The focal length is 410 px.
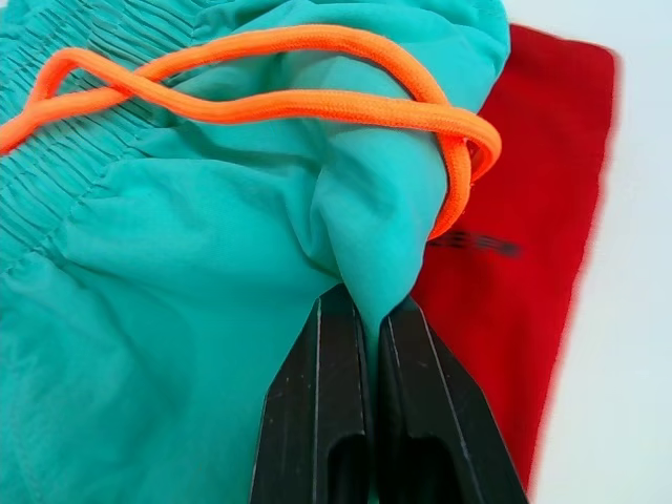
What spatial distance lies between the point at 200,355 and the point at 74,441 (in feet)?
0.106

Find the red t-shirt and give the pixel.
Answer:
(540, 198)

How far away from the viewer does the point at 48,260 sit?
0.348ft

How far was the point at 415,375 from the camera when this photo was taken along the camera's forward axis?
64 mm

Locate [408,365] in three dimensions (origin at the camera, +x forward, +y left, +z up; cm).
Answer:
(6.5, -1.2, -1.9)

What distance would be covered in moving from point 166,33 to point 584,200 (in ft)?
0.455

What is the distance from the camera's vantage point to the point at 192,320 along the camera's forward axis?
102mm

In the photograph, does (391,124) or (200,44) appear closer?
(391,124)

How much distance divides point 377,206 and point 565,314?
3.25 inches

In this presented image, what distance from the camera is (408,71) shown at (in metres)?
0.081

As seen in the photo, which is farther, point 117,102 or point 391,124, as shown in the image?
point 117,102

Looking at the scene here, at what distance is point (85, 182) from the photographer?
109 millimetres

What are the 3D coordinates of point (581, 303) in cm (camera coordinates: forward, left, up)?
(12.7, -7.7, -1.7)

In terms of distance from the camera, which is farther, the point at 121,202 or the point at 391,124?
the point at 121,202

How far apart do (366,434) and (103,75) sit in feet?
0.368

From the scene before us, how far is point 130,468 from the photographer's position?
0.090 meters

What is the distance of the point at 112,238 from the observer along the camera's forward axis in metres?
0.103

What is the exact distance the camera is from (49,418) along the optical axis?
9.2 centimetres
